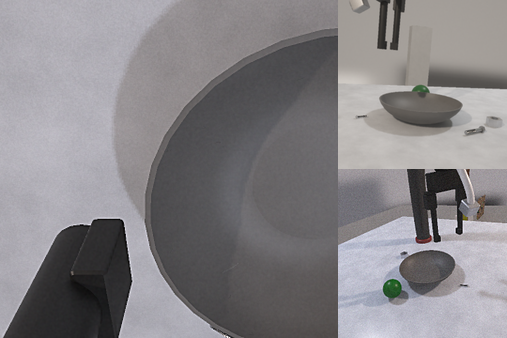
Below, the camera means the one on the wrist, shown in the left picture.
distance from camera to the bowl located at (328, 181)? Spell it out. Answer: Two hundred fifty millimetres
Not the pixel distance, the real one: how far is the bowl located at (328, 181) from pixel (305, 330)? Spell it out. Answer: Ninety-six millimetres
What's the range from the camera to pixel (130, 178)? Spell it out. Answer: Two hundred sixty-nine millimetres
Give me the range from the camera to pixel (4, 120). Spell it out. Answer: Two hundred sixty millimetres
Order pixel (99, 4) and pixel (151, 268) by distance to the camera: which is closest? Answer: Pixel (99, 4)
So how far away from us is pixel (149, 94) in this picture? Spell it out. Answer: Two hundred forty-two millimetres
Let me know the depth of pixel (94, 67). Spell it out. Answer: Two hundred thirty-nine millimetres
